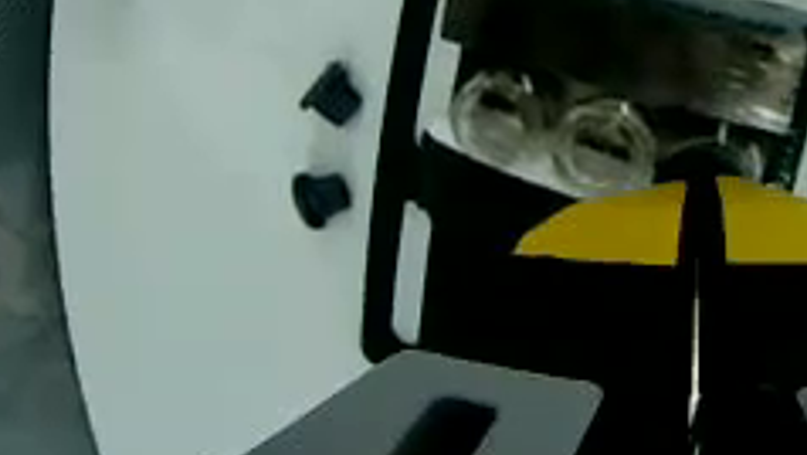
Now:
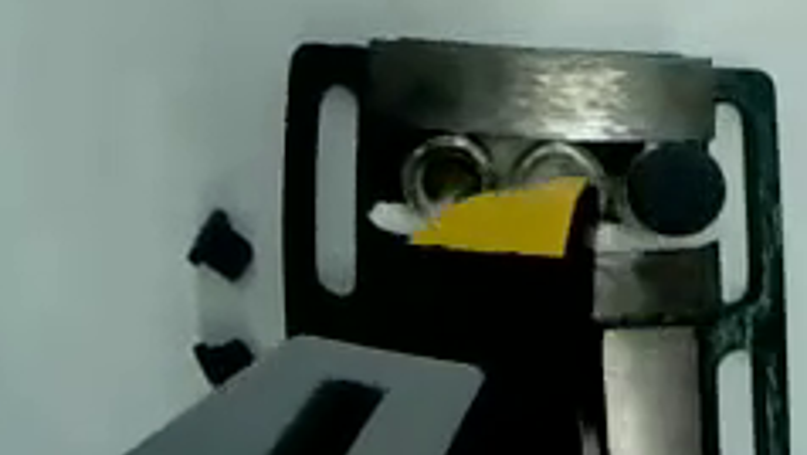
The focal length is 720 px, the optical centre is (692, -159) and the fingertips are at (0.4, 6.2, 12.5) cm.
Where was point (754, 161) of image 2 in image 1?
out of view
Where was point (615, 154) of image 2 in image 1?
[672, 118]
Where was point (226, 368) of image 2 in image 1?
[321, 202]
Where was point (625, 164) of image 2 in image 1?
[686, 138]
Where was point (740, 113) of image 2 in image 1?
out of view
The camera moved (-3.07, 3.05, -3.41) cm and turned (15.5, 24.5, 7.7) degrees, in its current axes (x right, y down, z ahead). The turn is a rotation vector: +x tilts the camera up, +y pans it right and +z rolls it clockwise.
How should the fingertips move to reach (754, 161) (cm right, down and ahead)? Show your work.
In image 1: out of view, so can't triangulate
Estimated depth ~ 18.5 cm
Right of the camera ~ 1.7 cm
Down from the camera ~ 8.8 cm
Offset = (right, down, depth) - fingertips = (1.7, 8.8, 18.5) - (0.4, 6.2, 12.5) = (1.3, 2.6, 6.0) cm
Between the fingers? no
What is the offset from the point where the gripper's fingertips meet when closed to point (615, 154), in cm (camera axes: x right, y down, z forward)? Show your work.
In image 1: (672, 118)
Lens distortion: large, but it mostly cancels out here
With the camera's turn undone = (672, 118) rotated by (-15.5, -24.5, -7.7) degrees = (372, 451)
Disparity in y = 451 - 154 = 297 px
Pixels from centre = 451 - (-159) = 610 px
Depth = (focal length * move down - pixels from centre * move ahead) / disparity = (720 * 3.05 - 610 * (-3.41)) / 297 = (2196 - (-2080.1)) / 297 = 4276.1 / 297 = 14.4 cm
Right of the camera ~ -1.6 cm
Down from the camera ~ 6.7 cm
Offset = (right, down, depth) - fingertips = (-1.6, 6.7, 14.4) - (0.4, 6.2, 12.5) = (-2.0, 0.5, 1.9) cm
Between the fingers? no
